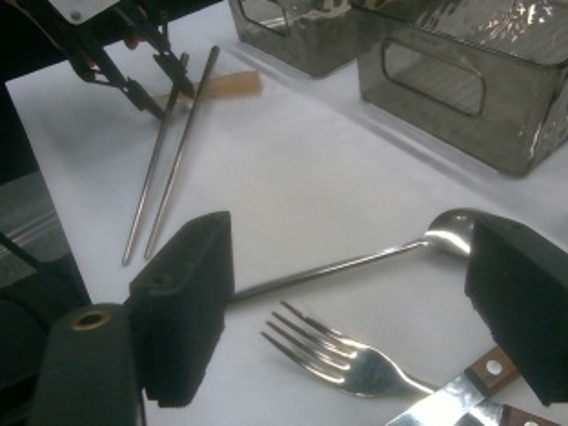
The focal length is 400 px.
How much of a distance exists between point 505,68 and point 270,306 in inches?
6.99

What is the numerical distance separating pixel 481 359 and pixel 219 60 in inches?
14.81

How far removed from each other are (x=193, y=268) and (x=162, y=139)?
28.2 centimetres

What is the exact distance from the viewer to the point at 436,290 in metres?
0.199

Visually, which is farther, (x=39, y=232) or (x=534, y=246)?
(x=39, y=232)

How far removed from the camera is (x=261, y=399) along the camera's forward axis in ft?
0.594

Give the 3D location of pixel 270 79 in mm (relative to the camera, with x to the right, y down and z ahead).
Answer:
(-12, -127, 378)

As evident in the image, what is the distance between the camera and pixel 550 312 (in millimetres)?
67

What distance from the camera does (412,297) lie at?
19.9cm

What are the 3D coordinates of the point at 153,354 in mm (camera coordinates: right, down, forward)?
(-22, 24, 70)

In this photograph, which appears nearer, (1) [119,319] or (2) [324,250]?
(1) [119,319]

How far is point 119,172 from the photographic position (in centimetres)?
32.2

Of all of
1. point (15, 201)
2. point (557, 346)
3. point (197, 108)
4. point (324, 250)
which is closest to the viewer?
point (557, 346)

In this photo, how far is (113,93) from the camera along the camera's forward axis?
16.23 inches

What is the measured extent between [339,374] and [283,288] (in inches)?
2.25

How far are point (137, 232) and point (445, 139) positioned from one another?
22.0cm

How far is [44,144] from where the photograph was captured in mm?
371

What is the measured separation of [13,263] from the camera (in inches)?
47.45

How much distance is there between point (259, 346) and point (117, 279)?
0.341 ft

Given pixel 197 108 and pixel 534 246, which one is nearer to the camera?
pixel 534 246

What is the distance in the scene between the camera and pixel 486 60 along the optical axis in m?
0.205

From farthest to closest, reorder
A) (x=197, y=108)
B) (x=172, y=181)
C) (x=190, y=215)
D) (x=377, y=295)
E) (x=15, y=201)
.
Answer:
(x=15, y=201) → (x=197, y=108) → (x=172, y=181) → (x=190, y=215) → (x=377, y=295)

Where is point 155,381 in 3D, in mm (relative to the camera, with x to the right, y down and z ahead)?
(-23, 30, 72)
